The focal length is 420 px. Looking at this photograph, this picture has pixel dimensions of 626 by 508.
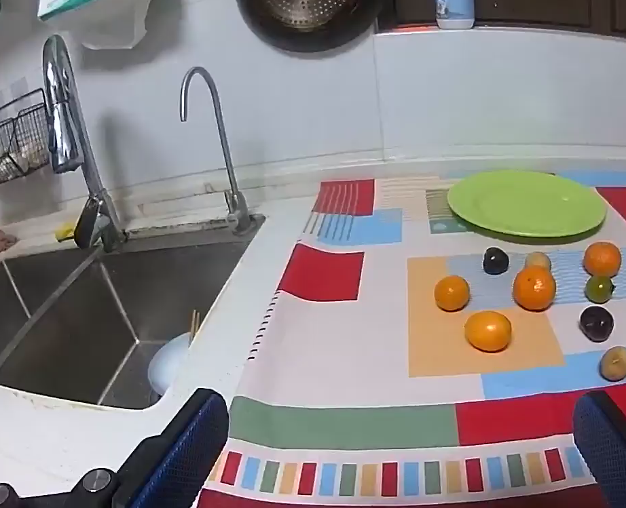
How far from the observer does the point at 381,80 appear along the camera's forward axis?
0.587m

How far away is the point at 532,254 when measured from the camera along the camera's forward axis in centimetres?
37.9

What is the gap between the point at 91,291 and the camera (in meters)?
0.674

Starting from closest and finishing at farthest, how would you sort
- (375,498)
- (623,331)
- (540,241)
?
(375,498)
(623,331)
(540,241)

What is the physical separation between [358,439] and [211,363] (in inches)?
6.28

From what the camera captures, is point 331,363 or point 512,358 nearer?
point 512,358

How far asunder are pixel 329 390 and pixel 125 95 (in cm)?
64.4

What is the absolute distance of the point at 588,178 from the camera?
1.820 feet

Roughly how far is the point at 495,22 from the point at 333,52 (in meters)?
0.271

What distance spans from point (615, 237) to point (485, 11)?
417 millimetres

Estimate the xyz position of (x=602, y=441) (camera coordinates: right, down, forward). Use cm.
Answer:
(6.9, 4.7, 7.6)

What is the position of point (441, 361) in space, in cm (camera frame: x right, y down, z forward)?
(10.1, 8.6, 31.2)

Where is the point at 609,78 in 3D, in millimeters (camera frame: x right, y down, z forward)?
(450, -293, 494)

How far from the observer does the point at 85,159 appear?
2.067 feet

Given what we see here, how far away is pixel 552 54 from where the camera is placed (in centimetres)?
50.4

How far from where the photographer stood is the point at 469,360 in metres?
0.307

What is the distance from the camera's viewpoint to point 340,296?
417 mm

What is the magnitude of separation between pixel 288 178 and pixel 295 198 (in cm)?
3.6

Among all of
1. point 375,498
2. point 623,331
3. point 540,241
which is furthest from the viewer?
point 540,241

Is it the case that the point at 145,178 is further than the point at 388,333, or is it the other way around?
the point at 145,178

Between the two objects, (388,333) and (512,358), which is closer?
(512,358)

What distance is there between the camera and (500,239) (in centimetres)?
46.0

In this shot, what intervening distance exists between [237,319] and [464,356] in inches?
8.84
